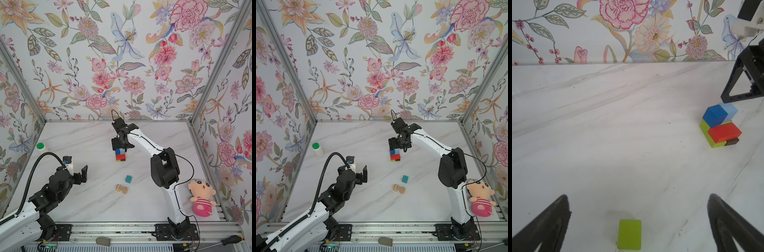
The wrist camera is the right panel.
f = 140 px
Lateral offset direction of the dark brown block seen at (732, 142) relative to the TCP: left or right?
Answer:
right
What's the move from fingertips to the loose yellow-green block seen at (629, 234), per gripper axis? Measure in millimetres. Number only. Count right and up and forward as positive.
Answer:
[-11, -115, +42]
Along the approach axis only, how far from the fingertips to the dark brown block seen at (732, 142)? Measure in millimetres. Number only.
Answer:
191
